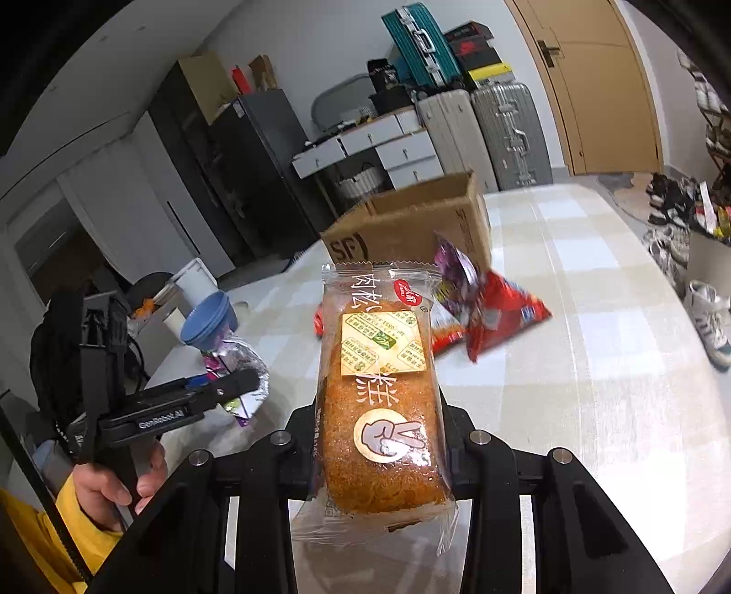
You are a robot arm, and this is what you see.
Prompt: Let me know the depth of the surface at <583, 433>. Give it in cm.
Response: 15.5 centimeters

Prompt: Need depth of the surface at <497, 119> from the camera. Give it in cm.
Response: 123.1 centimeters

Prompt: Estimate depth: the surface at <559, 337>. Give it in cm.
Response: 23.0 centimeters

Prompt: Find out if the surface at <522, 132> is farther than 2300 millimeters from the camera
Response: no

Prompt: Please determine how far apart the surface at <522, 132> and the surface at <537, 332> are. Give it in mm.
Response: 1616 millimeters

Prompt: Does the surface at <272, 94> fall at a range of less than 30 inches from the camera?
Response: no

